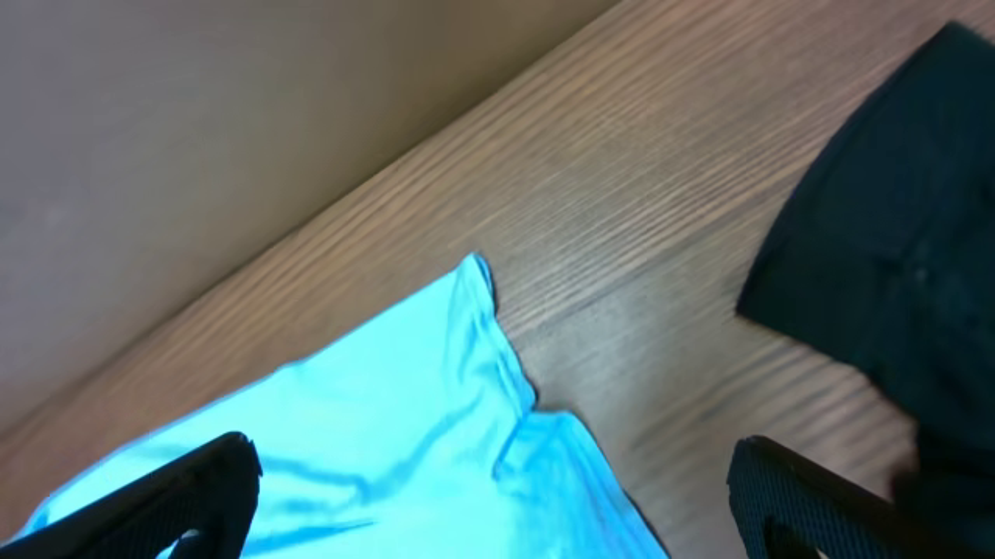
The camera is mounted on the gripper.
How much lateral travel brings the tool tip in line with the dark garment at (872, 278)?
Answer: right 21.1 centimetres
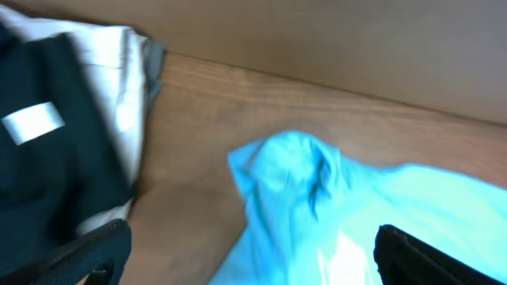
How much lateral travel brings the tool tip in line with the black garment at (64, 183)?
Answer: left 16.5 centimetres
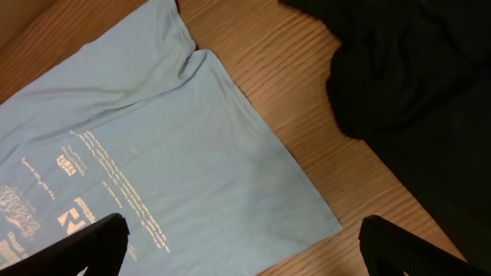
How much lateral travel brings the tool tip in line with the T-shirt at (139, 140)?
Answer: left 17.2 centimetres
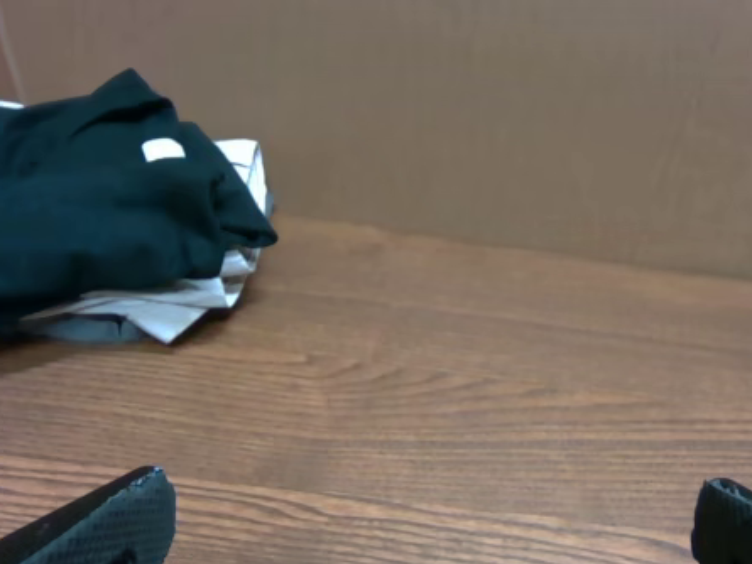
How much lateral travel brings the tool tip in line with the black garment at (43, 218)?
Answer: left 23.7 centimetres
